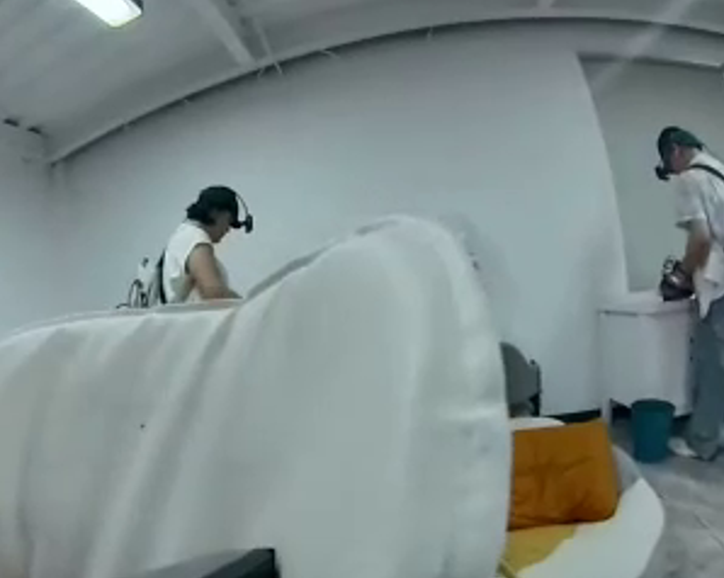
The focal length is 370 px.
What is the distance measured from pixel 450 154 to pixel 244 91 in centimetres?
146.3

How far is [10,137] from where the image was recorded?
2.119 metres

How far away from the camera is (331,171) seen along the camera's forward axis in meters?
2.390

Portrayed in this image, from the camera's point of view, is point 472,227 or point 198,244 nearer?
point 198,244

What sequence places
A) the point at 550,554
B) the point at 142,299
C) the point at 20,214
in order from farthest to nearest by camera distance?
the point at 20,214, the point at 142,299, the point at 550,554

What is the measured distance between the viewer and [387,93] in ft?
7.769

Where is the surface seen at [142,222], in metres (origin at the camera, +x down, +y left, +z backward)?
(-0.567, 1.622, -2.519)

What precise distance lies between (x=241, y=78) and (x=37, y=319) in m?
2.343

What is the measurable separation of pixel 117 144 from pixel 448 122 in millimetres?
2450

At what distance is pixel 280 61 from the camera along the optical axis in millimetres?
2348

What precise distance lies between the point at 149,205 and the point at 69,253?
2.985 ft

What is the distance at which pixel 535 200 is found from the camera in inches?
89.04

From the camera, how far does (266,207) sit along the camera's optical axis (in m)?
2.424

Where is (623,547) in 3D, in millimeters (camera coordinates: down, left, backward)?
(648, -746, -751)

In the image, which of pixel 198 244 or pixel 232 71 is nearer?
pixel 198 244

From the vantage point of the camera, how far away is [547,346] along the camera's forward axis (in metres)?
2.225

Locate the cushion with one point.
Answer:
(280, 469)

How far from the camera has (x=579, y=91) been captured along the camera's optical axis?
225.6 cm
